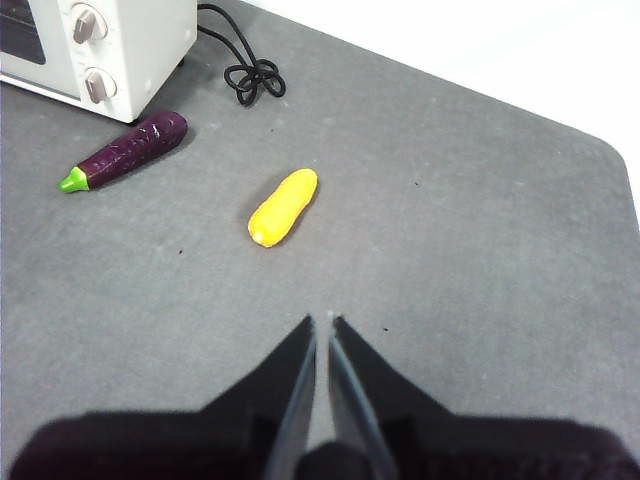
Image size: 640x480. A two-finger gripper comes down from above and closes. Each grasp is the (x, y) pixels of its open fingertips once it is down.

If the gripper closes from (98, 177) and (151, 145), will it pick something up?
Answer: No

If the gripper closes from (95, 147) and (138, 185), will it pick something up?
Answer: Yes

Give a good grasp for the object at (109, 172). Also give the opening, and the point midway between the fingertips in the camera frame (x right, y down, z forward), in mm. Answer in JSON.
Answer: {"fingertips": [[92, 151], [158, 169]], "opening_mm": 76, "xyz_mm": [-241, -93, 539]}

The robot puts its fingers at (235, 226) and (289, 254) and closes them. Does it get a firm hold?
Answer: No

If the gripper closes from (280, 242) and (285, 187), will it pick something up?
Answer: No

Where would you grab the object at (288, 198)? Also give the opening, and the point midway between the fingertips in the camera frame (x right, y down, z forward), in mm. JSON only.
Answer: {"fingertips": [[252, 197], [313, 229]], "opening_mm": 85, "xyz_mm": [-56, -31, 552]}

